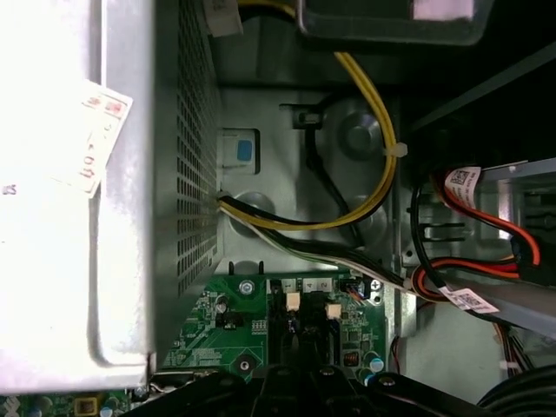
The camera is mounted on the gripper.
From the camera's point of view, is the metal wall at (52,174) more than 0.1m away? No.
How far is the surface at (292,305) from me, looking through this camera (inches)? 7.1in.
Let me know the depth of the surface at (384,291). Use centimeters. 20.2cm.
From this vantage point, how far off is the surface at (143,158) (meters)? 0.048m.
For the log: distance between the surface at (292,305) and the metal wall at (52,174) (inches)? 5.9in.
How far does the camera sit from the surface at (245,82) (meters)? 0.197m.
